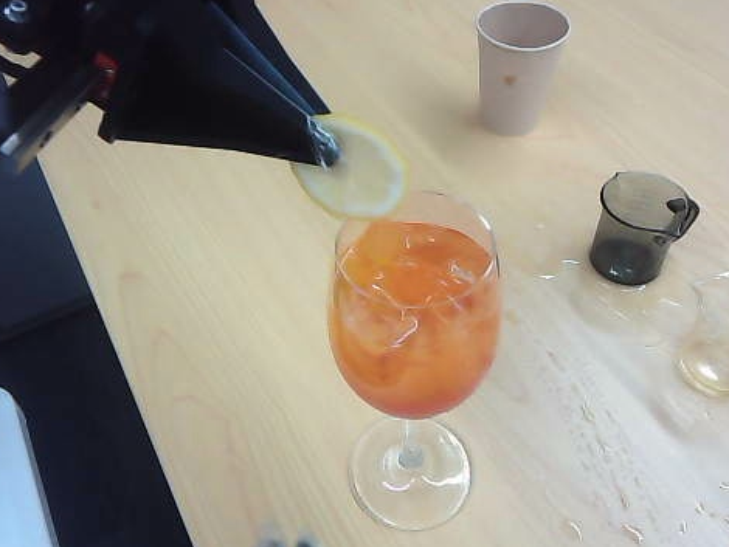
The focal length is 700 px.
> If every pixel's x were replaced by width minus x, which side would the paper cup land on, right or left?
left
> If a grasp were aimed at the exact centre of this view, on which side of the gripper would the paper cup be, left or right?
right
